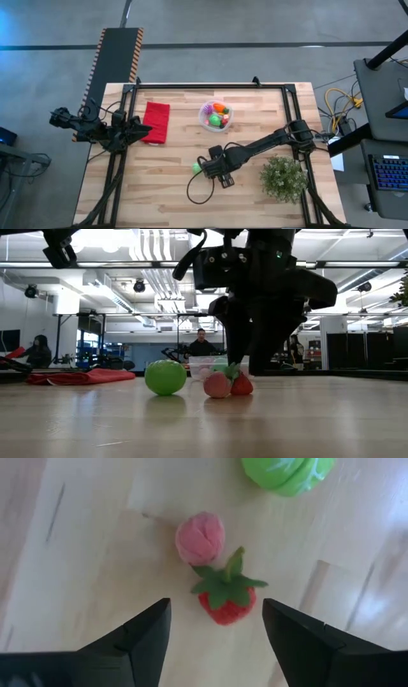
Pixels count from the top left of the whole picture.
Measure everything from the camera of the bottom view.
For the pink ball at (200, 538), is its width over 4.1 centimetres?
no
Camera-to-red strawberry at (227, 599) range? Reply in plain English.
It's roughly 11.7 centimetres from the lens.
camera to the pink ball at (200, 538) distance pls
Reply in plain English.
Close to 10.6 centimetres.
